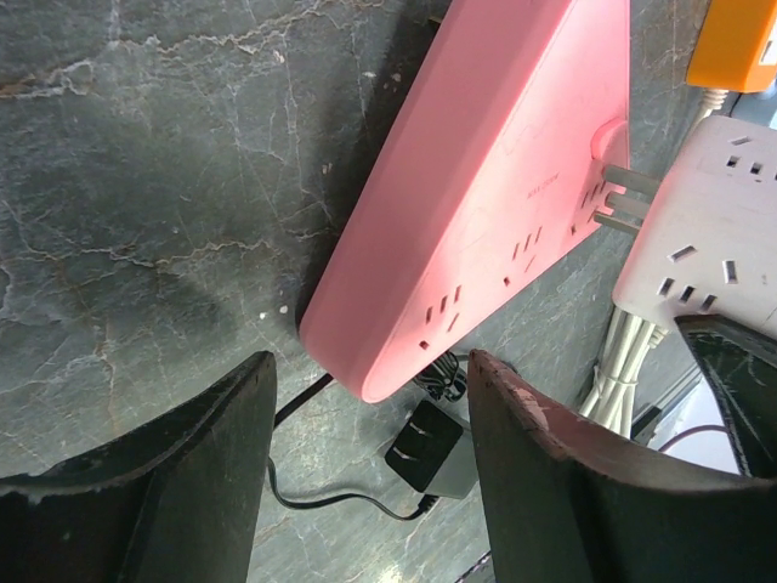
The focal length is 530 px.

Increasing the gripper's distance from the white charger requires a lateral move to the left.
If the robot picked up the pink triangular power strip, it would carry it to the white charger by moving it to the right in the frame.
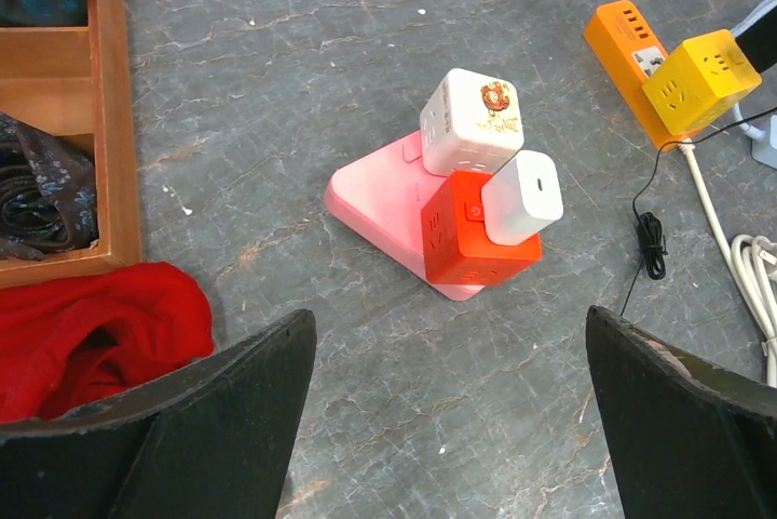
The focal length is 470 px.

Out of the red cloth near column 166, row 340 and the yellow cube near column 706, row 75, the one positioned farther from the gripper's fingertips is the yellow cube.
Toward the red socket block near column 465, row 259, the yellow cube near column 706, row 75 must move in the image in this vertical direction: down.
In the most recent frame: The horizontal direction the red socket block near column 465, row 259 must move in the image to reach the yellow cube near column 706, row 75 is right.
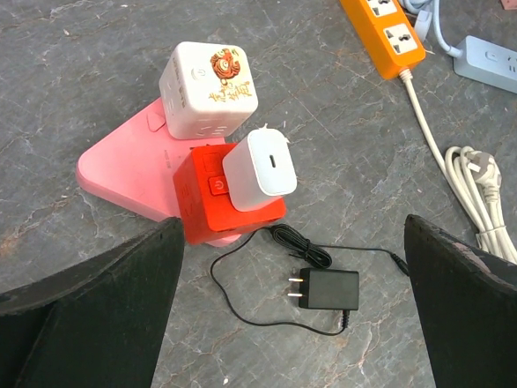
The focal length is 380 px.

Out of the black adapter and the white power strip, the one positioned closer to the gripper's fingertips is the black adapter.
